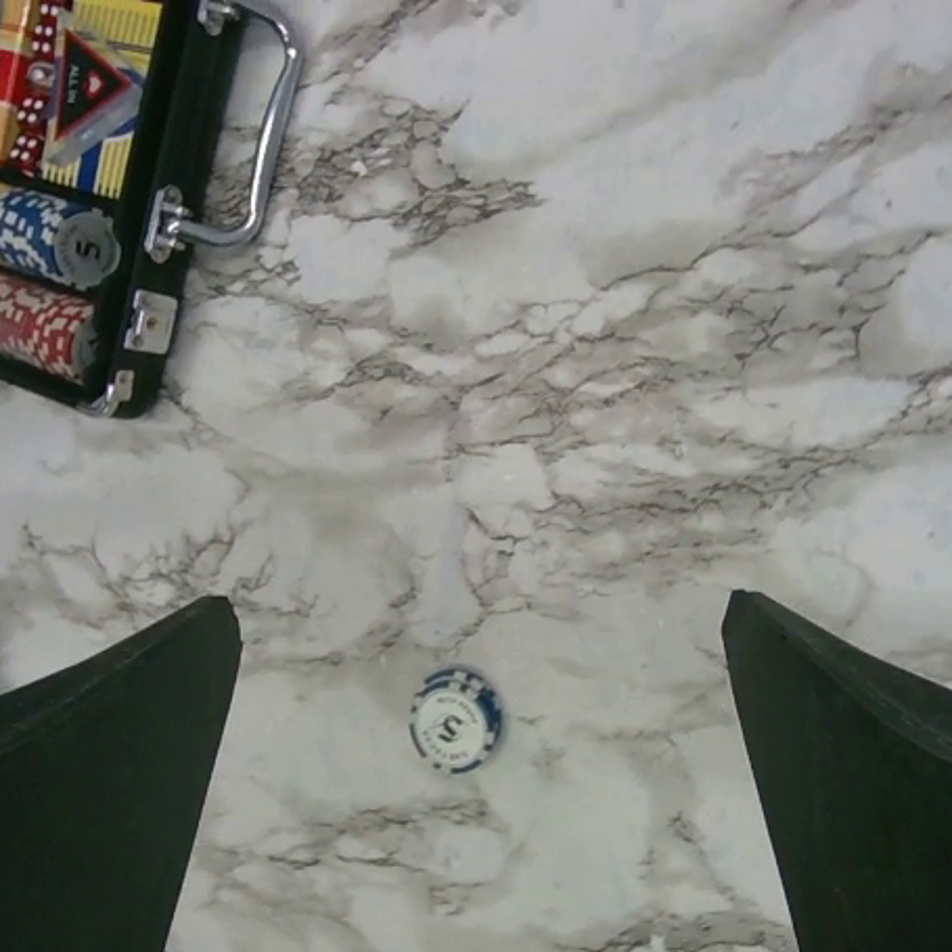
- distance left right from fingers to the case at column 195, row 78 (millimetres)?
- I'd say 137 mm left.
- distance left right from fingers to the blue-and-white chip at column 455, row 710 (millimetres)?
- I'd say 19 mm left.
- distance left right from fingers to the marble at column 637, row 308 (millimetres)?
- I'd say 57 mm right.
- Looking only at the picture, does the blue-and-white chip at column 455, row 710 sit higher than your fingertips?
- No.
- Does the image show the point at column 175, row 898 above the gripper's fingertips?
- No.
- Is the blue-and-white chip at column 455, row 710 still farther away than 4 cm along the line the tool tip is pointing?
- Yes.
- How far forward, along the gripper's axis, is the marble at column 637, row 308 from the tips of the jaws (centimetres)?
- About 19.1 cm, forward only.
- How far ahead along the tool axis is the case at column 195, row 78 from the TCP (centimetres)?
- Looks like 30.9 cm.
